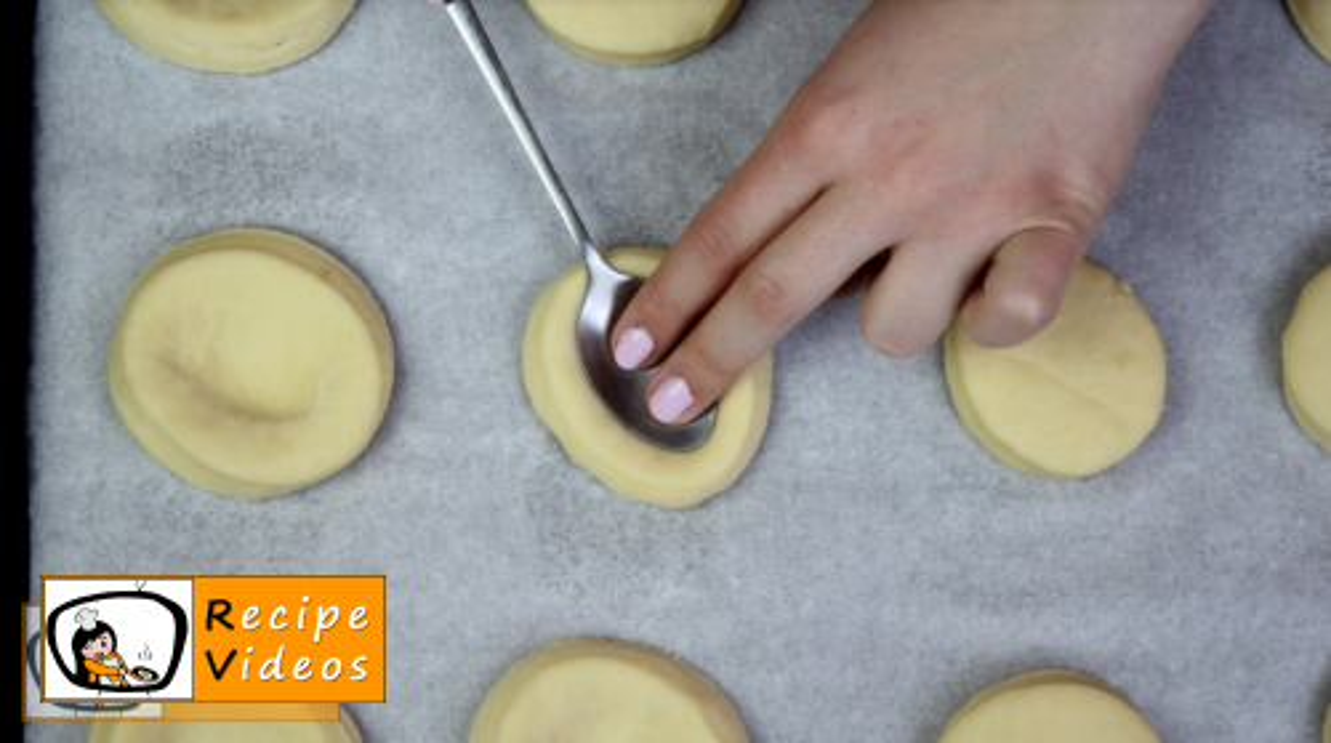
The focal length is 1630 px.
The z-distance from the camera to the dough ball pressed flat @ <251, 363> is 45.9 centimetres.
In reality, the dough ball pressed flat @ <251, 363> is 7.8 centimetres wide.
